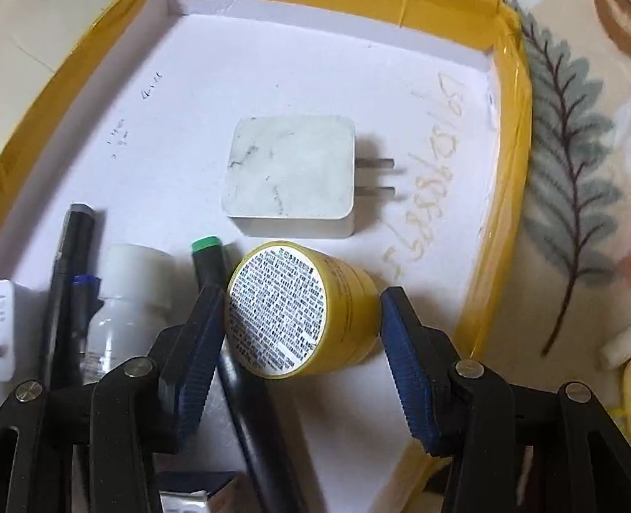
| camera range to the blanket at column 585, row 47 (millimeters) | 164 |
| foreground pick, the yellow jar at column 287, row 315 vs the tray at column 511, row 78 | yellow jar |
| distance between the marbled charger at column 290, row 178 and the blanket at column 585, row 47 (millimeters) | 199 |
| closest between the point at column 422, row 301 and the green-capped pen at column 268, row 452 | green-capped pen at column 268, row 452 |
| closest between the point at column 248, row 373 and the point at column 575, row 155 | point at column 248, row 373 |
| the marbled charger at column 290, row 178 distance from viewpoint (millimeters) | 138 |
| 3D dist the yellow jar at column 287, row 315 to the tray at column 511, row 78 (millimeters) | 126 |
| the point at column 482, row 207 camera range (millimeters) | 149 |
